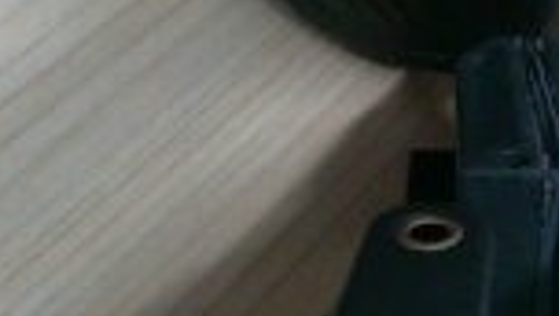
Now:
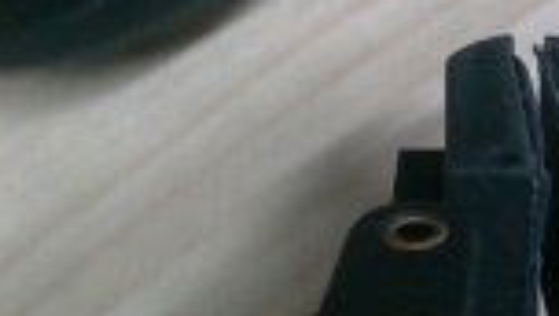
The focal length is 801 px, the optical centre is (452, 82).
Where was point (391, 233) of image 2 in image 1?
on the gripper
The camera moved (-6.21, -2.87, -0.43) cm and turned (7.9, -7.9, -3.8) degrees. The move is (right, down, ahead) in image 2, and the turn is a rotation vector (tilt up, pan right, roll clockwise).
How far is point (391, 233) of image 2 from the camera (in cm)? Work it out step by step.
Match in image 1: it moves with the camera, so can't triangulate
Estimated depth ~ 7.1 cm
